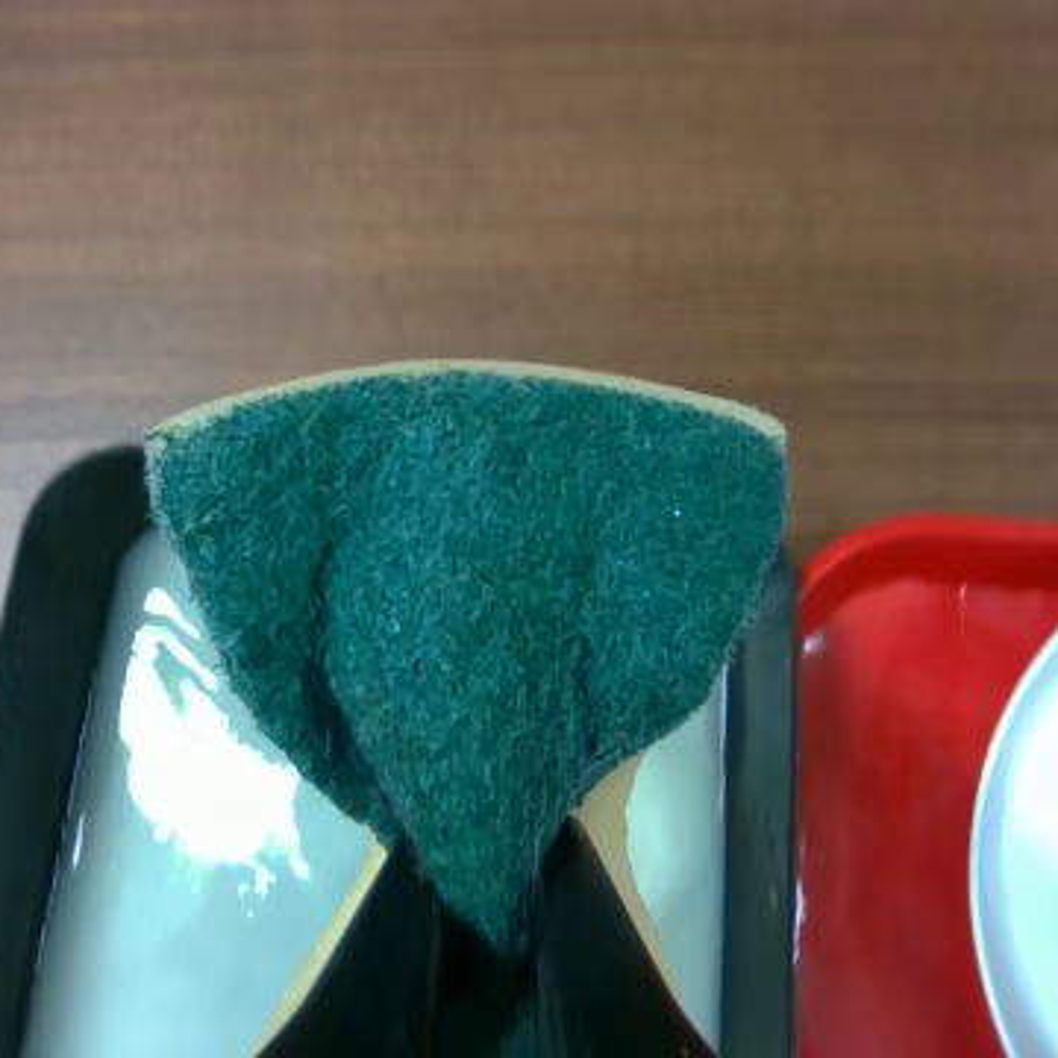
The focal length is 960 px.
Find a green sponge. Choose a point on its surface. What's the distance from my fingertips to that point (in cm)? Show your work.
Where the fingertips would meet: at (488, 869), depth ≈ 9.5 cm
Green sponge: at (474, 533), depth ≈ 8.0 cm
Ahead = object depth − fingertip depth = 8.0 − 9.5 = -1.5 cm
Right of the fingertips ≈ -0.1 cm
Down from the fingertips ≈ -3.4 cm
Straight-line distance = √(ahead² + right² + down²) = √((-1.5)² + (-0.1)² + (-3.4)²) = 3.7 cm
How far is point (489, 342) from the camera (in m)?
0.291
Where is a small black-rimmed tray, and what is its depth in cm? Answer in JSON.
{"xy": [160, 871], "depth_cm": 24.6}
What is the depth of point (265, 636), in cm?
8.2
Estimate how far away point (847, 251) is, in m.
0.294
